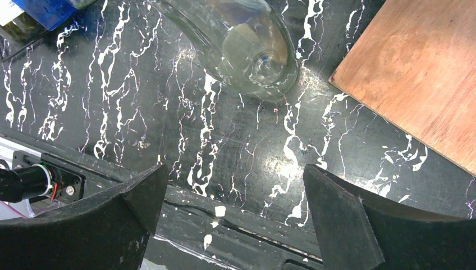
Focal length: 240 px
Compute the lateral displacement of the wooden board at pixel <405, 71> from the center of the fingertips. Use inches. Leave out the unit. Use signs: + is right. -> 8.1
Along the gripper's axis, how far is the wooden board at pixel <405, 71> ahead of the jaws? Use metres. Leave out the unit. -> 0.163
